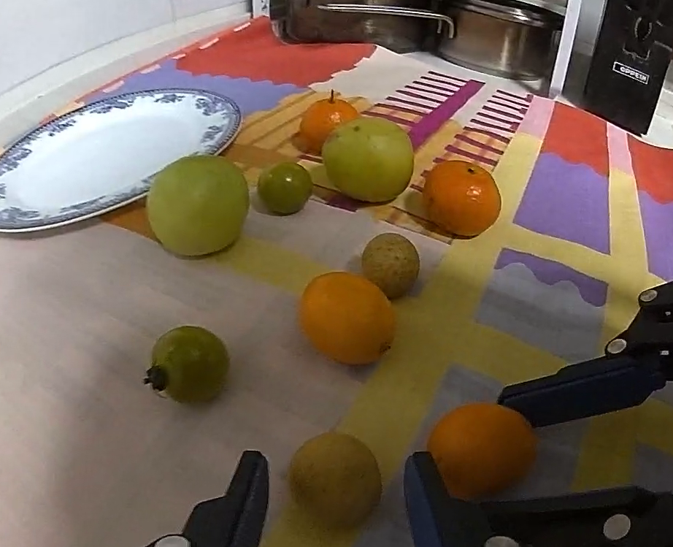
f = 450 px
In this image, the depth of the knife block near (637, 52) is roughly 36.9 cm.
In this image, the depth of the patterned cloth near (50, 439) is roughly 14.0 cm.
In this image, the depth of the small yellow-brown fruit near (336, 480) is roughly 11.5 cm.
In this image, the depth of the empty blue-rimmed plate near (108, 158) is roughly 30.3 cm.
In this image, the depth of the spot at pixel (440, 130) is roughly 34.3 cm.
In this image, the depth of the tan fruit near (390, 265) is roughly 18.7 cm.
